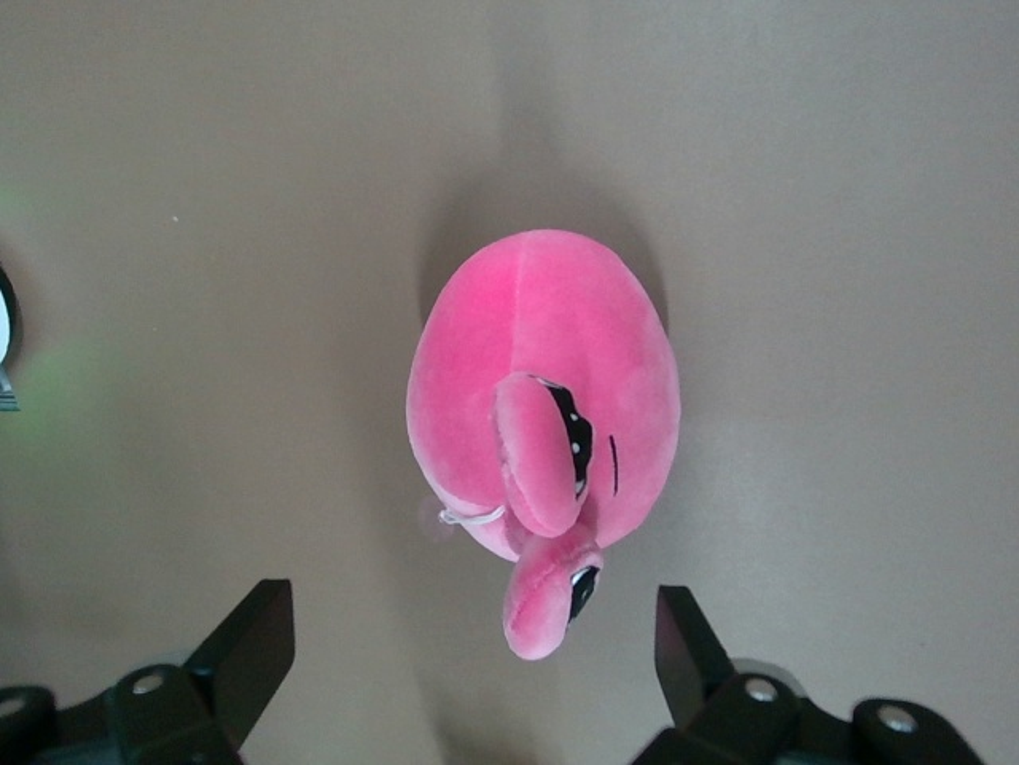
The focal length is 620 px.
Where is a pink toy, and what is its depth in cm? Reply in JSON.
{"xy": [543, 394], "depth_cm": 23.9}
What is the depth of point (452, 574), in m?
0.499
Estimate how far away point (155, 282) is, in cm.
46.1
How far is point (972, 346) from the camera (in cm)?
35.0
